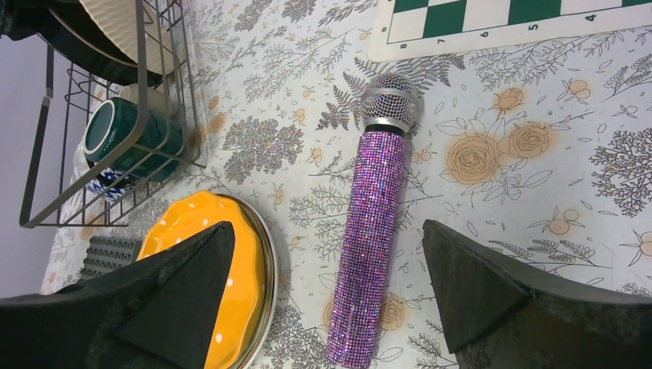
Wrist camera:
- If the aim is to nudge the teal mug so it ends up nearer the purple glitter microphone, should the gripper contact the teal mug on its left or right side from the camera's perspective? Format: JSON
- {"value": "left"}
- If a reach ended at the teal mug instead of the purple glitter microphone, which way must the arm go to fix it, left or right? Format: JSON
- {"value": "right"}
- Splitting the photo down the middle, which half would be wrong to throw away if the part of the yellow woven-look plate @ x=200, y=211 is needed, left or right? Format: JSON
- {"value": "left"}
